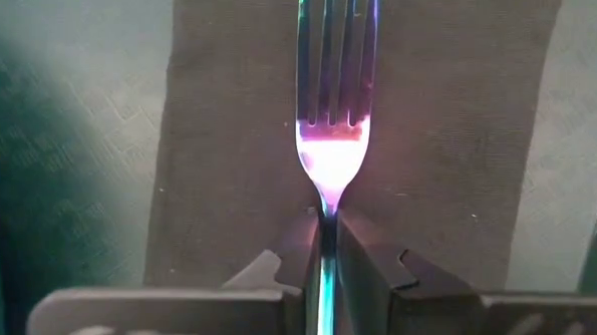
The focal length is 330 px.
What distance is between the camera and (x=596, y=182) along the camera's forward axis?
9.9cm

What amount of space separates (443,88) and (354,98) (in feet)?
0.091

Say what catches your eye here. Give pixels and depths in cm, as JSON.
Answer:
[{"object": "flat dark brown-black rectangular napkin", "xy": [429, 142], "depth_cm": 10.1}, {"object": "shiny silver metal fork", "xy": [333, 154], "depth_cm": 10.1}]

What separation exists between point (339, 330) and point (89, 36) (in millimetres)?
132

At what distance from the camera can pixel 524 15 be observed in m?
0.098

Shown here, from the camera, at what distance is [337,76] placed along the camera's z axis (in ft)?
0.331

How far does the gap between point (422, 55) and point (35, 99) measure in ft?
0.442

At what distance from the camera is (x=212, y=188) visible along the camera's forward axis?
0.109 m

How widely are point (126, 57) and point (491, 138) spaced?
0.407ft

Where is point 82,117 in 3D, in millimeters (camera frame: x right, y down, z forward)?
(-78, -18, 116)

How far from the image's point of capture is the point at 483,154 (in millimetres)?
100

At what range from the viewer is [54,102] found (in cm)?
11.6

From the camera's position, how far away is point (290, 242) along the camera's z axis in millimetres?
77

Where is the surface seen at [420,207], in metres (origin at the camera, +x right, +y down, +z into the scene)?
(0.038, 0.012, 0.102)

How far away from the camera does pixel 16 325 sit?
0.117m
